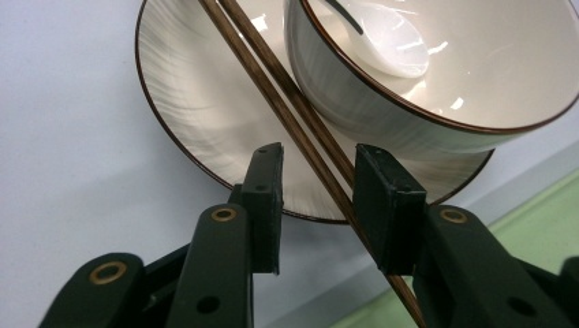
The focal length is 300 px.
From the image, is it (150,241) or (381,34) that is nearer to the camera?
(150,241)

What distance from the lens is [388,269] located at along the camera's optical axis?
7.8 cm

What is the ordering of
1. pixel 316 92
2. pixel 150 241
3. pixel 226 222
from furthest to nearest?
pixel 150 241, pixel 316 92, pixel 226 222

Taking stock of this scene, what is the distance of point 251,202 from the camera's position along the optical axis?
0.073 m

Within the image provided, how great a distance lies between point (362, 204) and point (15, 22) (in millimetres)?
206

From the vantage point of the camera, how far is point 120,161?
14.0 cm

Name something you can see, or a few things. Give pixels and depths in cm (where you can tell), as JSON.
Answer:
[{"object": "chopsticks", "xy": [283, 105]}, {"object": "plate", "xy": [185, 103], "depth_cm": 14.1}]

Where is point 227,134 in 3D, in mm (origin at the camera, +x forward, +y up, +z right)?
(146, 14, -30)

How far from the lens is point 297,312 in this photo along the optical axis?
0.126 m

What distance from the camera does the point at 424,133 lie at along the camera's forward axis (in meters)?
0.091

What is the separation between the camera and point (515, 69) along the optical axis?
0.419 ft

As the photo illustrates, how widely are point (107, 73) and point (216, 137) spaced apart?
0.074 meters

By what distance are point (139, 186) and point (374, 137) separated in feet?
0.350

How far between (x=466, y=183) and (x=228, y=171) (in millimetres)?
101

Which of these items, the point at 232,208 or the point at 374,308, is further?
the point at 374,308

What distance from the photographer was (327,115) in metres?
0.113

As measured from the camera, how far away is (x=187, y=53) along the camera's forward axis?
0.154 metres

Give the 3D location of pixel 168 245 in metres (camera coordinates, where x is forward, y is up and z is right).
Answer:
(0.129, -0.036, -0.052)
